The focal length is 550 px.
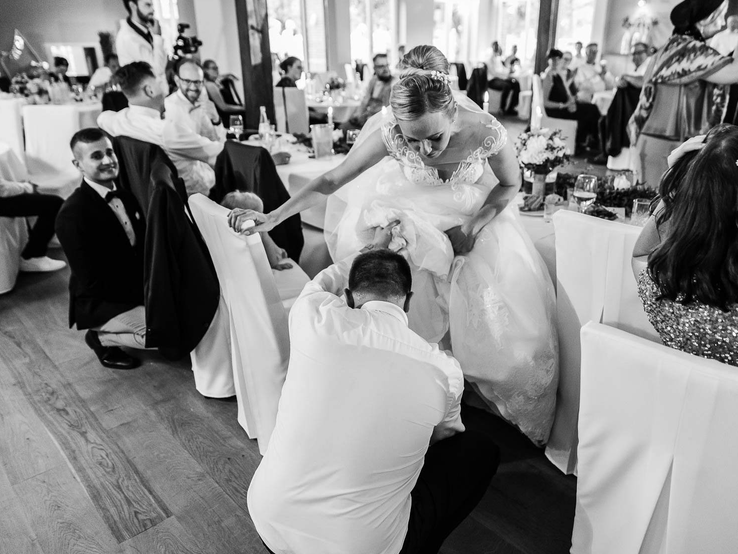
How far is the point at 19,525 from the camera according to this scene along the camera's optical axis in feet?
5.72

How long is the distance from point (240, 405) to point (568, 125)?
4736 millimetres

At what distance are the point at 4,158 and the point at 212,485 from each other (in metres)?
3.10

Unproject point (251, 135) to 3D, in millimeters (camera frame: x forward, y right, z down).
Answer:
(4120, -859, -1045)

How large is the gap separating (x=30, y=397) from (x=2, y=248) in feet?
4.57

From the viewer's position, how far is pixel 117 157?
9.68ft

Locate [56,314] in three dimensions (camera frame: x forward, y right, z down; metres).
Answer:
(3.20, -1.76, 0.21)

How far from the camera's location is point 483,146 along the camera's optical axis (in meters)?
1.77

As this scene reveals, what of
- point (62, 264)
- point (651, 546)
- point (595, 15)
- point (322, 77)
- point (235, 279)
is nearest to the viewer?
point (651, 546)

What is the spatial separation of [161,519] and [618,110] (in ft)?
18.6

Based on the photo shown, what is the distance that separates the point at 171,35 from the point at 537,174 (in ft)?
24.3

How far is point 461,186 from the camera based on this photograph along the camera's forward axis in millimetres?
1858

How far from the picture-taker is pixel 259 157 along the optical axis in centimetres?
248

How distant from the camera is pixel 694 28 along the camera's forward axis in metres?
2.89

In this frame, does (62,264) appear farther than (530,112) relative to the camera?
No

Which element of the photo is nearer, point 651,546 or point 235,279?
point 651,546

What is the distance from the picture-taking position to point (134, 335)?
8.12 ft

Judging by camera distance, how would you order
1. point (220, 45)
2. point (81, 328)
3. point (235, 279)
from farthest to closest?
1. point (220, 45)
2. point (81, 328)
3. point (235, 279)

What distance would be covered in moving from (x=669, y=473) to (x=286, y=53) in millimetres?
5303

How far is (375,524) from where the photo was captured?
42.8 inches

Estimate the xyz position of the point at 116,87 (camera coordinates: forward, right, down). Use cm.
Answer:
(487, -216, -163)

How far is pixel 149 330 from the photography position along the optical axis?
88.2 inches

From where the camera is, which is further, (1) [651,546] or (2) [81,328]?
(2) [81,328]
